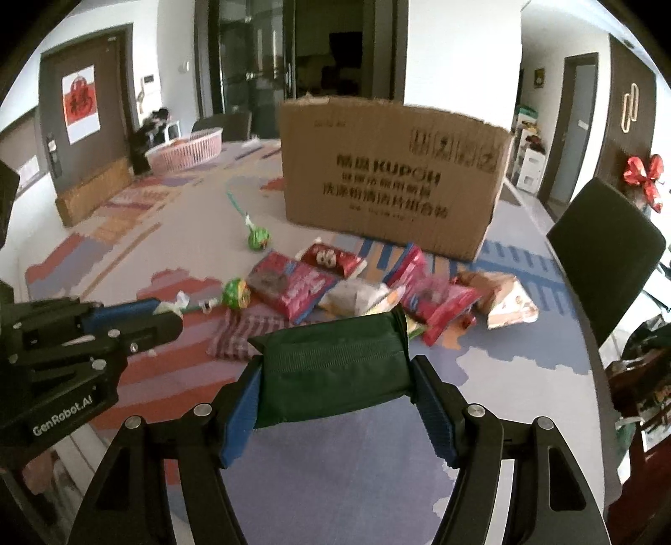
is the dark green snack packet @ column 331, row 369 closer than 5 centimetres to the camera
Answer yes or no. no
Along the viewing direction, how far away is the spot at column 535, row 359? I need it in centimetres. Number only. 17.3
depth from camera for the spot at column 128, row 203
I need it in centimetres. Number only. 43.1
